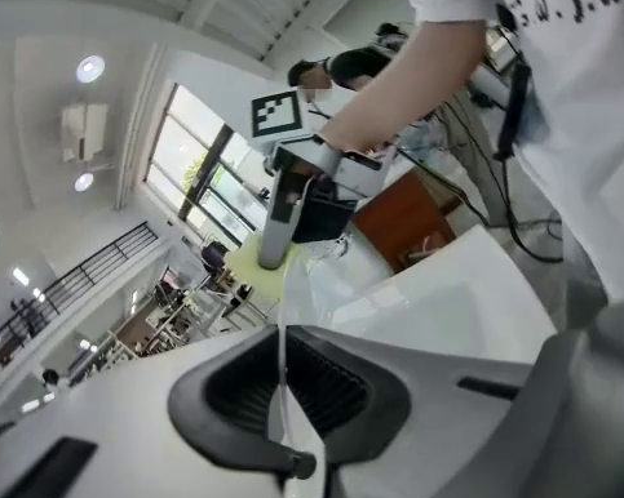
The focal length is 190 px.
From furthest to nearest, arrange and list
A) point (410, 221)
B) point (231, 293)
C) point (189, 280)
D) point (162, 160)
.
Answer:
1. point (189, 280)
2. point (162, 160)
3. point (231, 293)
4. point (410, 221)

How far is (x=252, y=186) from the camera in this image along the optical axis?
13.279ft

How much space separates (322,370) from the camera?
7.9 centimetres

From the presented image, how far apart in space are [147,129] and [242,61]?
352.6 centimetres

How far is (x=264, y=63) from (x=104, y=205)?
236.53 inches

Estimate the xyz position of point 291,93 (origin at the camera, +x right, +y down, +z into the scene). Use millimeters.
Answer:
(-16, -154, 159)

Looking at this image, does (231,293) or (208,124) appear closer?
(231,293)

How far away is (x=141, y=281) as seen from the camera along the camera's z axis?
4636mm

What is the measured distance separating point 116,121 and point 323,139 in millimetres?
6001

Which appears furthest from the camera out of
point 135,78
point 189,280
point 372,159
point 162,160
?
point 189,280

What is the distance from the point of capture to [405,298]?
375 millimetres

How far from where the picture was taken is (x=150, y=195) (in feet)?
14.324

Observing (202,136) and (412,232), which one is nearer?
(412,232)

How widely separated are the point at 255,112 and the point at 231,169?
4.485m

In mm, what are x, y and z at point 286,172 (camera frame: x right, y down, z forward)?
(-24, -75, 179)

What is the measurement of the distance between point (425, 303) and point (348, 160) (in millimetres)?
298

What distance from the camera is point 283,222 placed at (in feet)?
0.602

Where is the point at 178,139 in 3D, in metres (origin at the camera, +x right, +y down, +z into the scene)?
(-3.163, -2.649, 3.610)

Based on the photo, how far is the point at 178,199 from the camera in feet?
15.103

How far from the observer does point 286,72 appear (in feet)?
8.220

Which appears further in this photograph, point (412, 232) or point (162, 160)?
point (162, 160)

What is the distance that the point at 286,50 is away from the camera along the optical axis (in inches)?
90.12

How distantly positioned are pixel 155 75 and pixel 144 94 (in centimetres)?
48.7
